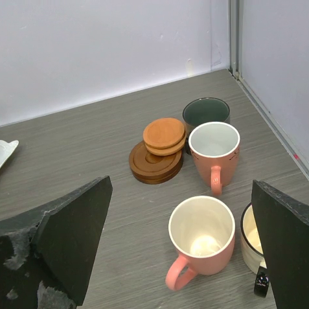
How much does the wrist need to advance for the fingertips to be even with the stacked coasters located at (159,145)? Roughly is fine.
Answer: Roughly 26 cm.
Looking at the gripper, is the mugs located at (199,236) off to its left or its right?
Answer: Right.
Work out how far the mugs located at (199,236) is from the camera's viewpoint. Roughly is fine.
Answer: Roughly 38 cm.
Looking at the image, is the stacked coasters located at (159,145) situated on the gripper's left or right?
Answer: Left.
